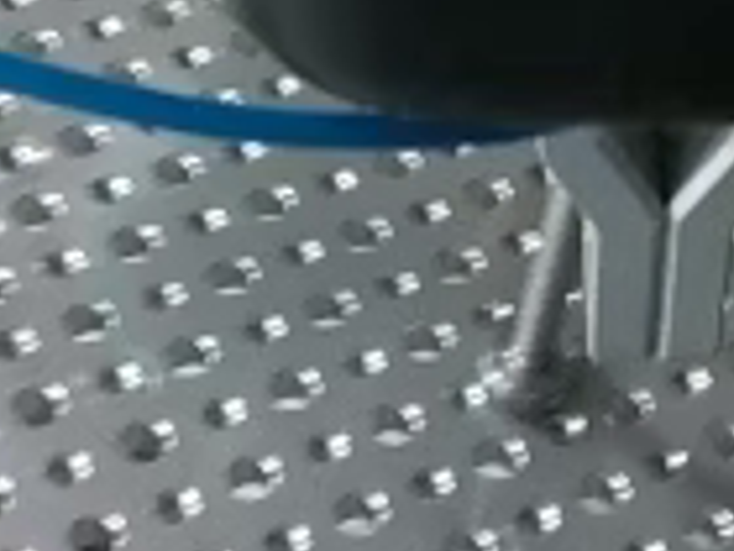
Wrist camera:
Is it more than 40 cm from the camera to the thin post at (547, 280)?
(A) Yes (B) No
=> (B) No
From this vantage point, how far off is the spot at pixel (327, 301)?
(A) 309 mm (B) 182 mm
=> (A) 309 mm
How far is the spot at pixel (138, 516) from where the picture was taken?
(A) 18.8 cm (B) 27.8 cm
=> (B) 27.8 cm
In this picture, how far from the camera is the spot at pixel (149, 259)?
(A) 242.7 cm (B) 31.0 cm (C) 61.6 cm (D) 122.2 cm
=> (B) 31.0 cm
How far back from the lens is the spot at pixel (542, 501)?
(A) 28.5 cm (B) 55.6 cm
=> (A) 28.5 cm
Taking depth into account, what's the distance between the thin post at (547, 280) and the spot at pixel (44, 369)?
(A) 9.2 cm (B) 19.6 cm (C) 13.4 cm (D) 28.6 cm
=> (A) 9.2 cm
